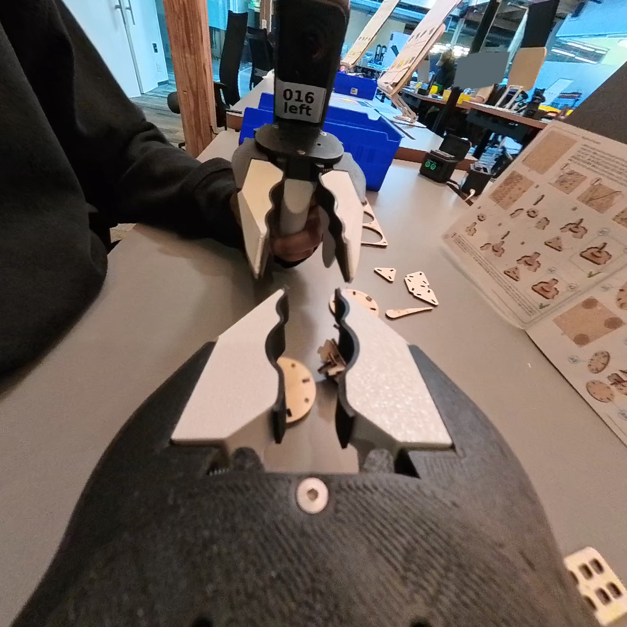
Point (x=521, y=312) is at a depth of 29.9 centimetres.
The estimated depth of point (x=224, y=189) from the camera is 29.7 centimetres.
From point (x=103, y=150) to point (x=580, y=163) it is 51.4 centimetres.
Point (x=440, y=400) lies at a distance from point (x=347, y=626) of about 5.1 centimetres.
Of the two, point (x=580, y=163) and point (x=347, y=626), the one nearest the camera is point (x=347, y=626).
The camera depth at point (x=103, y=150) is 29.4 centimetres.
